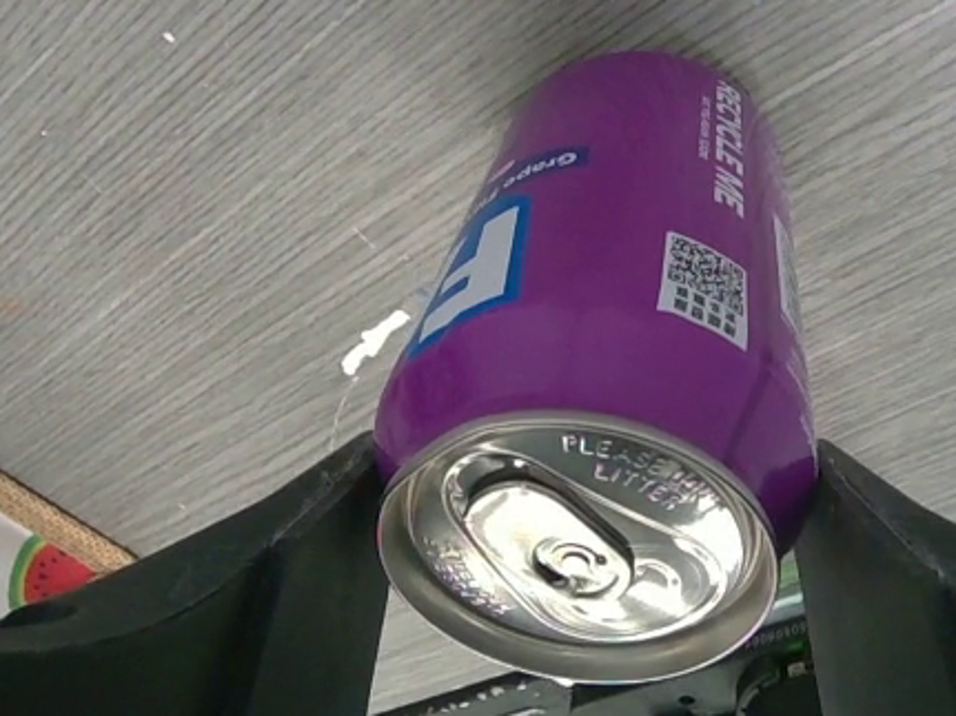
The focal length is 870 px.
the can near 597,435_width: 58 millimetres.
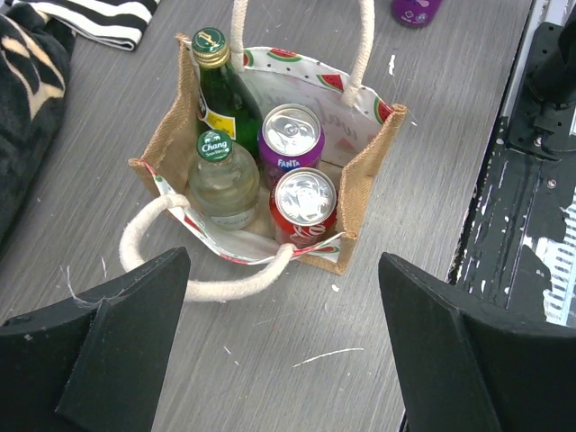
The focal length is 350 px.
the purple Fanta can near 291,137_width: 62 millimetres.
